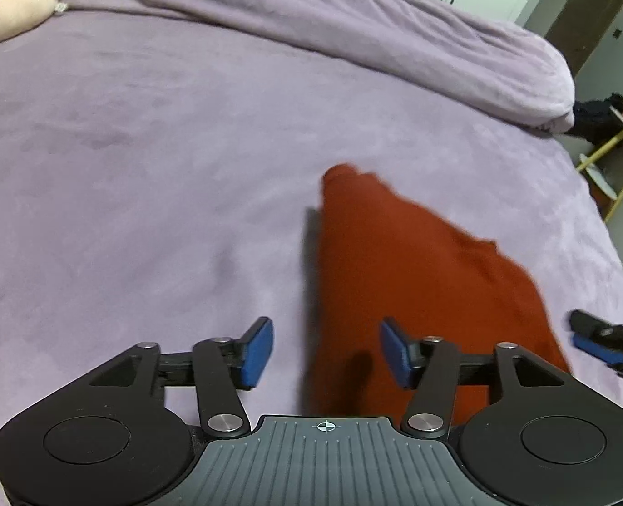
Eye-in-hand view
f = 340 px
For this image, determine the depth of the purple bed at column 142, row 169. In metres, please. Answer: 0.287 metres
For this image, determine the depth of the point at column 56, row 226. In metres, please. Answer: 0.224 metres
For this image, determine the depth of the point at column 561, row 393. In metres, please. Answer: 0.060 metres
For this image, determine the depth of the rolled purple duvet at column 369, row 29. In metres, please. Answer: 0.555 metres
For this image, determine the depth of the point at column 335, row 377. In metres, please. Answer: 0.178 metres
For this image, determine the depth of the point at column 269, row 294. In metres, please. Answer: 0.254 metres
